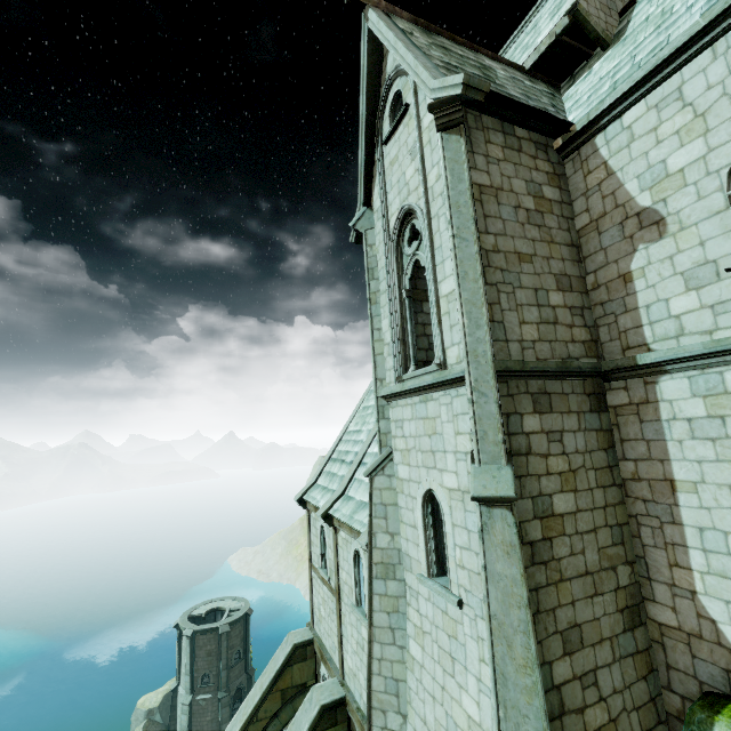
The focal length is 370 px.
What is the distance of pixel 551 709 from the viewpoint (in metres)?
5.58

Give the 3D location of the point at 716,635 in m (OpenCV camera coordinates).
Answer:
(5.63, 4.33, 5.86)

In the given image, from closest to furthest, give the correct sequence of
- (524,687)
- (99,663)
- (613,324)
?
(524,687) < (613,324) < (99,663)

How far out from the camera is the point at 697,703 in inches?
227

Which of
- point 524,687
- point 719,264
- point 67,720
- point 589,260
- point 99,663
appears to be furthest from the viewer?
point 99,663

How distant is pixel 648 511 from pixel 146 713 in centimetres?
5034

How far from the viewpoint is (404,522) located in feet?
29.2

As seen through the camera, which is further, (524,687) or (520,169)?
(520,169)

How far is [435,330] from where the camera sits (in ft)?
25.1

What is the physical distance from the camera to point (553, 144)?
843 cm

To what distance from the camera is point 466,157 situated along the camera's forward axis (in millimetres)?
6965

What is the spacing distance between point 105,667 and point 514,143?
96.7 metres

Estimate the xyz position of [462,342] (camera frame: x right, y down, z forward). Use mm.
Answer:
(1724, -418, 6527)

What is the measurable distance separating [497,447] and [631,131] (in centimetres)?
671

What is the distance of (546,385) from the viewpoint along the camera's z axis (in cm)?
688

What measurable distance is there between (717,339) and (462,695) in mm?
7575

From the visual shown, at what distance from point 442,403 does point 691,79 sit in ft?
23.1

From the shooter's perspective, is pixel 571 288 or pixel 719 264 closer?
pixel 719 264

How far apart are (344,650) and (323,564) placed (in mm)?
3205

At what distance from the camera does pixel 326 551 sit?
49.0ft

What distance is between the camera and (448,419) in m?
7.33

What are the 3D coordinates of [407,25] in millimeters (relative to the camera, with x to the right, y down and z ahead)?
(1122, -9144, 9836)

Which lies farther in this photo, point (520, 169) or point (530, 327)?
point (520, 169)
